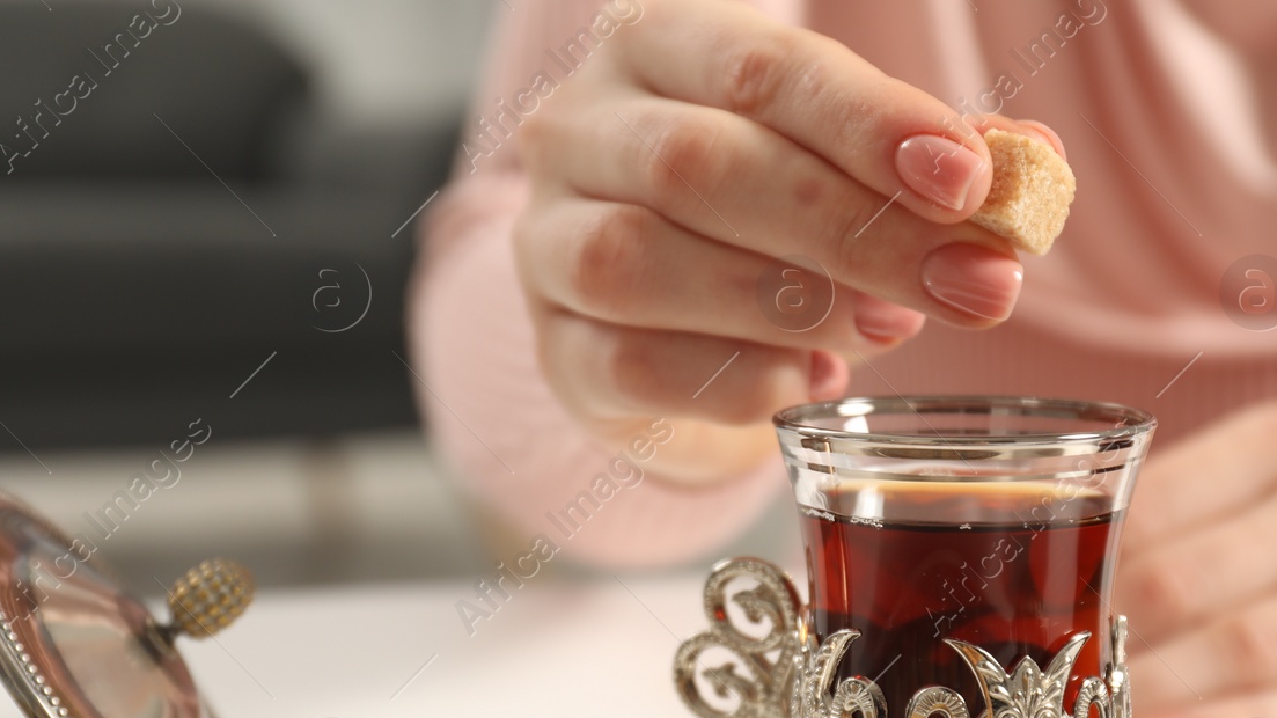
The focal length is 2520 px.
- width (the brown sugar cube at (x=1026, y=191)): 2.0 centimetres
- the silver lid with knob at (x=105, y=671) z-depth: 45.8 centimetres
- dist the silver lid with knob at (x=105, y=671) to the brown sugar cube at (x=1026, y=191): 18.6 centimetres
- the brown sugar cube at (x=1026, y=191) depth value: 43.9 centimetres
